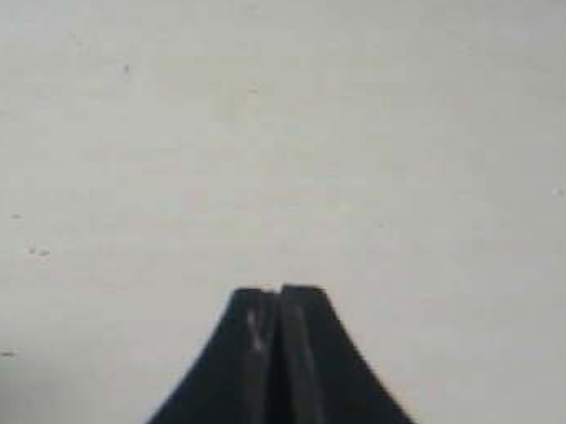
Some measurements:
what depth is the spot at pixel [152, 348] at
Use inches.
13.5 inches
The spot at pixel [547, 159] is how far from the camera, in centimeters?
44.5 centimeters
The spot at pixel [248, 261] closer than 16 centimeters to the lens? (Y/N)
N
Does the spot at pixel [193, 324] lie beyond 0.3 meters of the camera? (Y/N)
Y
